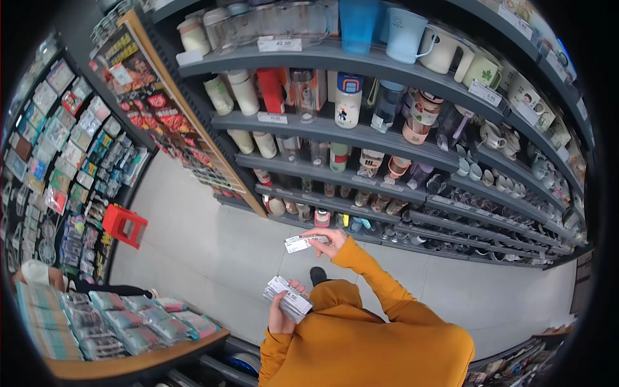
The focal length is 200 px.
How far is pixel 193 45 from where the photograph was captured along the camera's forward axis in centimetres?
36.5

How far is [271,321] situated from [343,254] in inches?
8.78

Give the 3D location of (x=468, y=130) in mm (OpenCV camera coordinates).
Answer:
(526, -209, 415)

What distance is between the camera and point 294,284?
1.481ft

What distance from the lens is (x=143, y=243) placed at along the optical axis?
165.3 centimetres

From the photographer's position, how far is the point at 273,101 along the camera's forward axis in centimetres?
54.7

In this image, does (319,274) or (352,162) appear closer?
(352,162)

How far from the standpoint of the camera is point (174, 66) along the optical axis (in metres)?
0.39

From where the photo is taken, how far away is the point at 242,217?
1.68 metres

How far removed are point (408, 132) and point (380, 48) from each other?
0.26 metres

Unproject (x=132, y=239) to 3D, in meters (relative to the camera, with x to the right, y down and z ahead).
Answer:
(-1.910, 0.481, 1.645)

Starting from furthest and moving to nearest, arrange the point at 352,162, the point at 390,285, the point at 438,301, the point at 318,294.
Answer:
the point at 438,301, the point at 352,162, the point at 318,294, the point at 390,285

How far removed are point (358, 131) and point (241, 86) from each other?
0.39 meters

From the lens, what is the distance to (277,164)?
902 millimetres

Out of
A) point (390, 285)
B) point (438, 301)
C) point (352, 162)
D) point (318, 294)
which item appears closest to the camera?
point (390, 285)

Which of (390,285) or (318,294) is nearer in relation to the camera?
(390,285)

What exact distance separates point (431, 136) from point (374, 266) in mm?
503

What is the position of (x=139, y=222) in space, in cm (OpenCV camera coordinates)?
(-178.7, 28.2, 168.4)

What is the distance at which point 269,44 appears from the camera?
33.5 centimetres

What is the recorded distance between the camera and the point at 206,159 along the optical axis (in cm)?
77.8

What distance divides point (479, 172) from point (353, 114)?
526mm

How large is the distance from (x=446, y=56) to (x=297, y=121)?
0.48m
